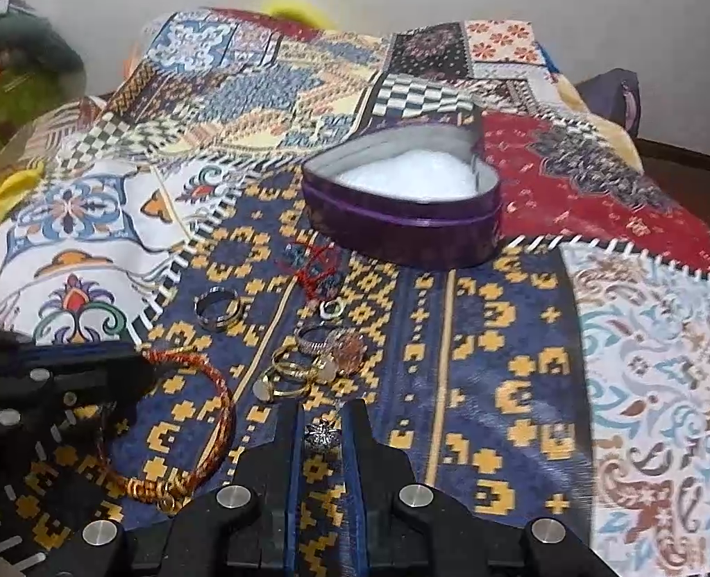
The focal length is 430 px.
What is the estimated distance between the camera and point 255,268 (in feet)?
0.672

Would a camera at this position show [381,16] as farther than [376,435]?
Yes

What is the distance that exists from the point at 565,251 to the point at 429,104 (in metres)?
0.213

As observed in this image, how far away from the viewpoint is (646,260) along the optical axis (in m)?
0.176

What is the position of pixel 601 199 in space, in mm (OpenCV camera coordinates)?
(146, -53, 219)

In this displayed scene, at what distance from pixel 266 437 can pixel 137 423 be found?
0.051 meters

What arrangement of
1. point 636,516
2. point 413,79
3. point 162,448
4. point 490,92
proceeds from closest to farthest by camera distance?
point 636,516 → point 162,448 → point 413,79 → point 490,92

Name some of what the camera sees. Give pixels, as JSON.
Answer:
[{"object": "small silver ornate ring", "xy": [322, 436]}]

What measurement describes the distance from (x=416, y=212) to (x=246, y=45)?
57.7cm

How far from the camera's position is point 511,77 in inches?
23.32

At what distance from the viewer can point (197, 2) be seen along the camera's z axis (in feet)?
3.944

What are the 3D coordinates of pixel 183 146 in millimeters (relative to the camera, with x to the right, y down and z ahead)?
(-145, -125, 335)

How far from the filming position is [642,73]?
1203mm

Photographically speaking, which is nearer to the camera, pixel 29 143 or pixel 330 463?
pixel 330 463

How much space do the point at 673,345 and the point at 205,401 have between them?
0.183 m

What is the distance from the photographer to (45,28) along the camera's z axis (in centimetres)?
112.6

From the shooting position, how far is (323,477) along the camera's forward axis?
4.66 inches

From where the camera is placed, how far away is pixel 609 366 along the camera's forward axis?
13.2 centimetres
